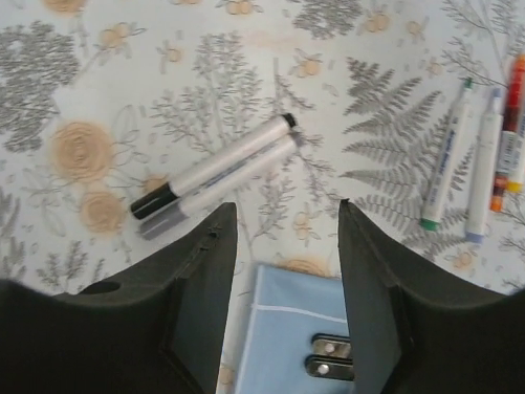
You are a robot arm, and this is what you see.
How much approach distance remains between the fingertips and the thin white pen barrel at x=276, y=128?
Roughly 0.109 m ahead of the tips.
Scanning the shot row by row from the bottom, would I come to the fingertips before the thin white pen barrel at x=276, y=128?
Yep.
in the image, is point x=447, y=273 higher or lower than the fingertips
In the image, point x=447, y=273 appears lower than the fingertips.
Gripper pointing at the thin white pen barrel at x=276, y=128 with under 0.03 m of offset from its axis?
nope
